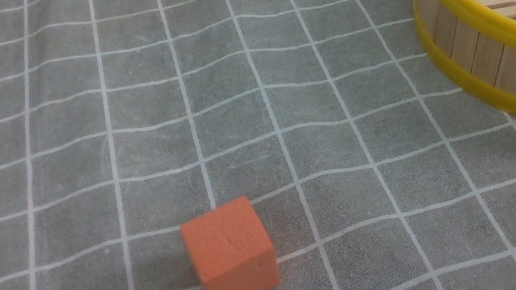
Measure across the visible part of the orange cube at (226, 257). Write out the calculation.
Actual span ~ 3.6 cm
Endpoints: (196, 272), (269, 238)
Apparent span = sqrt((269 - 196)**2 + (272 - 238)**2) = 81 px
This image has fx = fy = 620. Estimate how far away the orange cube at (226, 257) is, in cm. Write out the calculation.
Depth = focal length * actual span / apparent span = 620 * 3.6 / 81 = 27.6 cm
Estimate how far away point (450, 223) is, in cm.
34.1
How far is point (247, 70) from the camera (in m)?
0.424
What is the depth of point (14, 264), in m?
0.323
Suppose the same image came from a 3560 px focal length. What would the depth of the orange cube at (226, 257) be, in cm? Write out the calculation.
Depth = focal length * actual span / apparent span = 3560 * 3.6 / 81 = 158.2 cm
